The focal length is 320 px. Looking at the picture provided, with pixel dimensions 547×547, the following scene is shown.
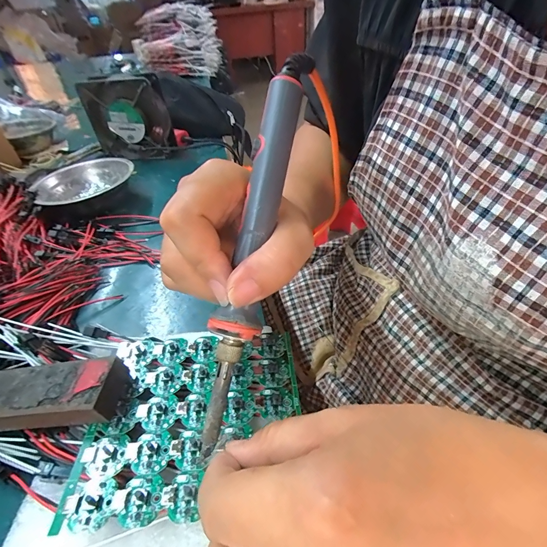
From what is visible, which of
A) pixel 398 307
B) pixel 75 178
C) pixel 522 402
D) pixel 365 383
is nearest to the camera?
pixel 522 402

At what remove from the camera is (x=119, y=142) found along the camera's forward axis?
0.532 metres

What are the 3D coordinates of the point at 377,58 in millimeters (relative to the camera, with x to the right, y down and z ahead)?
(70, -145, 215)

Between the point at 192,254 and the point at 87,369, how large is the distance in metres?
0.101

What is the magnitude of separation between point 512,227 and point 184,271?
0.514ft

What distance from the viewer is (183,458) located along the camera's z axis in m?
0.166

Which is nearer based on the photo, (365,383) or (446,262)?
(446,262)

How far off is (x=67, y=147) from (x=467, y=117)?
2.332ft

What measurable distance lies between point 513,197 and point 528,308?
0.168 ft

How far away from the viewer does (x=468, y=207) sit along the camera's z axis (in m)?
0.159

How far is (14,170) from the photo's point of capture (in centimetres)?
48.6

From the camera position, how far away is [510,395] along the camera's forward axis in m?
0.203

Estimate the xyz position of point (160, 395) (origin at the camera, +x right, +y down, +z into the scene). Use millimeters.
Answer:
(-69, 74, 194)

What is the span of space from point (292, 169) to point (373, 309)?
0.193 metres

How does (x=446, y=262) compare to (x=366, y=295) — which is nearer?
(x=446, y=262)

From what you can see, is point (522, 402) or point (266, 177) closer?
point (266, 177)

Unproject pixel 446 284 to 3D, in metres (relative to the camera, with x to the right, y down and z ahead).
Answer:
(0.097, 0.006, 0.179)

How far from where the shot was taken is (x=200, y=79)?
39.09 inches

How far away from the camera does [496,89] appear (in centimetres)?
14.8

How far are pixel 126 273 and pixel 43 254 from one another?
0.088 m

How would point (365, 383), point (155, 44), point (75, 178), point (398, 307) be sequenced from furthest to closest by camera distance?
point (155, 44) > point (75, 178) > point (365, 383) > point (398, 307)

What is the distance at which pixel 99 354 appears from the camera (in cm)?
23.2

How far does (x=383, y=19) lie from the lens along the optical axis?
0.653ft
